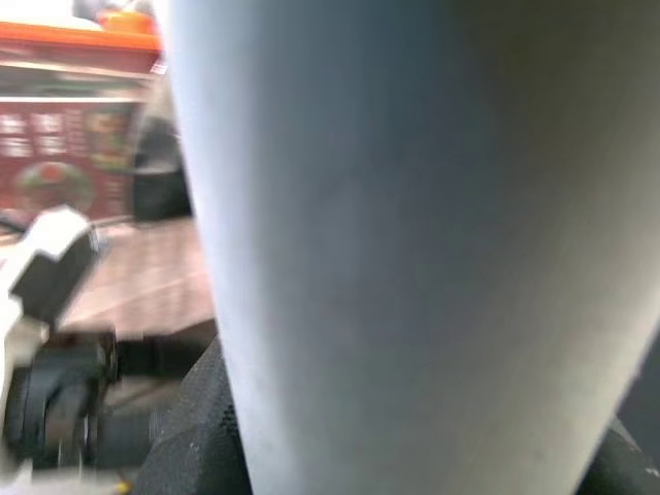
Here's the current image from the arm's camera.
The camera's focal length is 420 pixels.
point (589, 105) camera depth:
4.2 cm
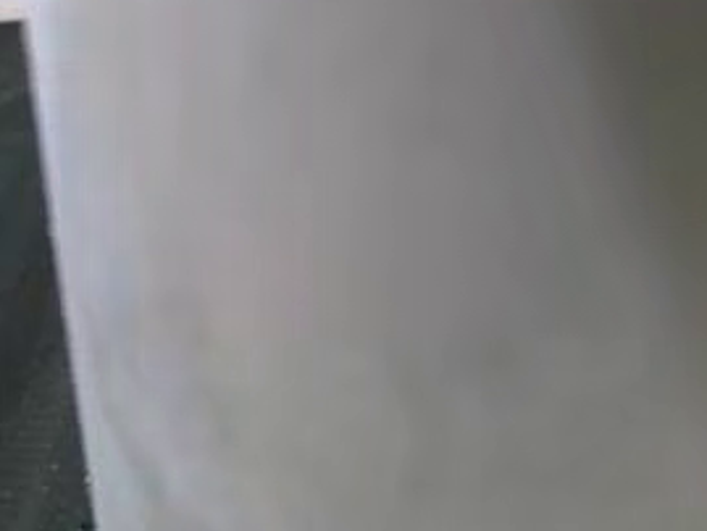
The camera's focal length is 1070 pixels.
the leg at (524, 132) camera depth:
4.8 cm
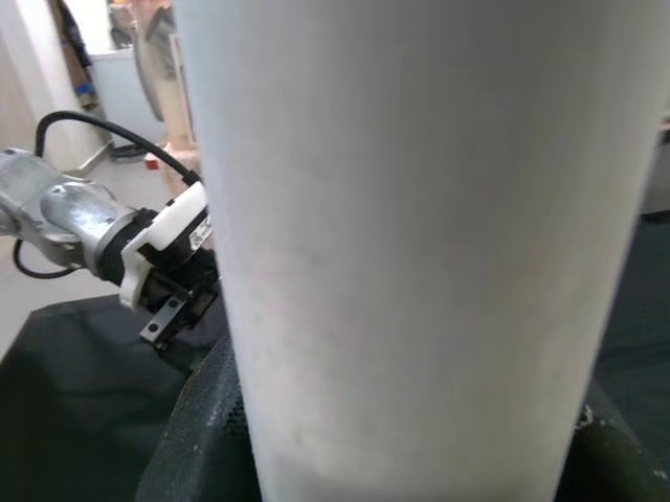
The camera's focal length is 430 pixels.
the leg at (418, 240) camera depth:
4.1 cm
